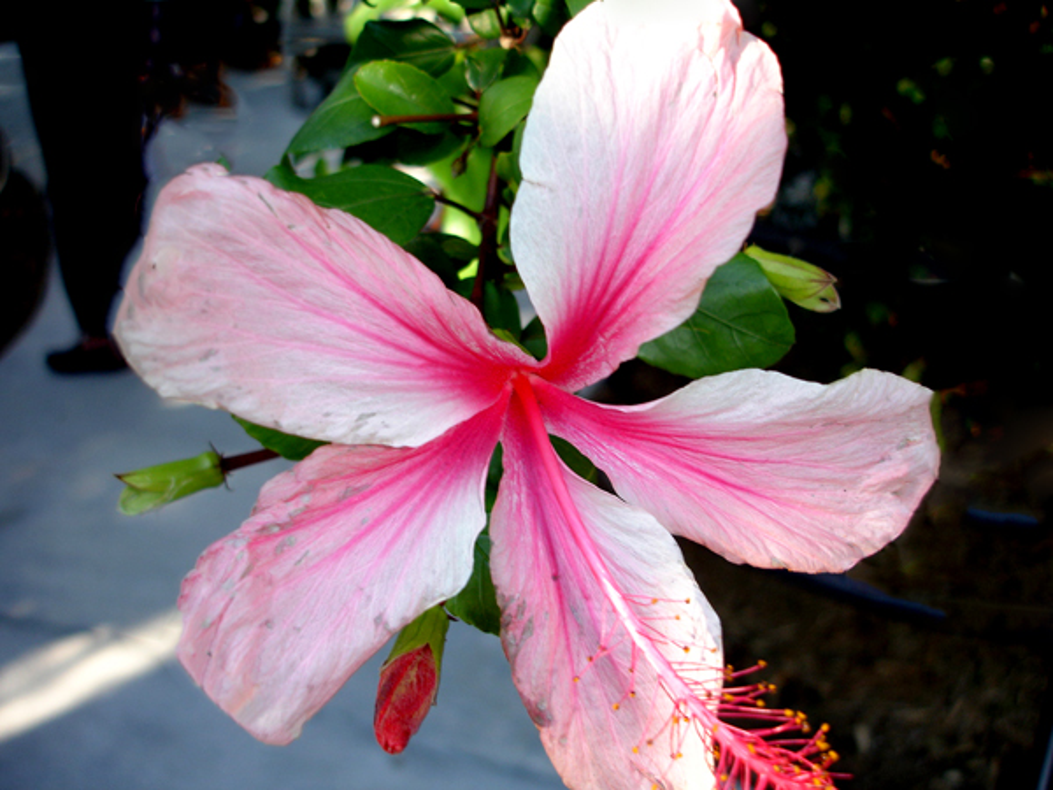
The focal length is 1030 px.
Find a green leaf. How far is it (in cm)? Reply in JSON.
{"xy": [367, 197], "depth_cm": 25.5}
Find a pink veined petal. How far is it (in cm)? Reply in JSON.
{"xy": [302, 320], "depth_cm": 18.8}
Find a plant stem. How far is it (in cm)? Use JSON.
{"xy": [487, 232], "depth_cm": 25.9}
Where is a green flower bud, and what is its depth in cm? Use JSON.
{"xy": [409, 680], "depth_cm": 22.5}
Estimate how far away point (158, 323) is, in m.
0.182
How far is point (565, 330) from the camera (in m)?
0.208
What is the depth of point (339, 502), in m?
0.201
